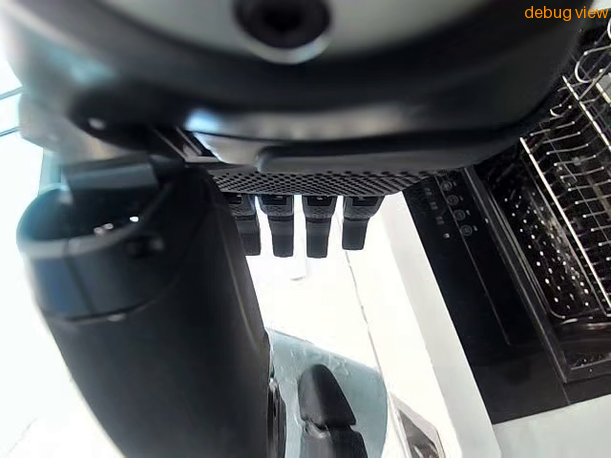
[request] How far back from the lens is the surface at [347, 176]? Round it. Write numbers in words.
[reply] Seven centimetres.
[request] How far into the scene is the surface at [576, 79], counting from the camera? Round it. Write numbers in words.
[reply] Forty-three centimetres.
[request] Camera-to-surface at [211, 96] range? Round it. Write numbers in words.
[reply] Five centimetres.
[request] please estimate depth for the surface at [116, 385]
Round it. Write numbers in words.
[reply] Five centimetres.
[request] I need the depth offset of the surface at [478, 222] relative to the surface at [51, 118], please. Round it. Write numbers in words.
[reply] Thirty-five centimetres.
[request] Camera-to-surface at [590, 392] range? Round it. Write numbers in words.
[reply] Twenty-nine centimetres.
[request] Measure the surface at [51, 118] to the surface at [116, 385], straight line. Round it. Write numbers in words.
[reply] Five centimetres.
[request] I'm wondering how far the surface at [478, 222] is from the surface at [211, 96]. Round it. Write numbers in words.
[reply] Forty-four centimetres.
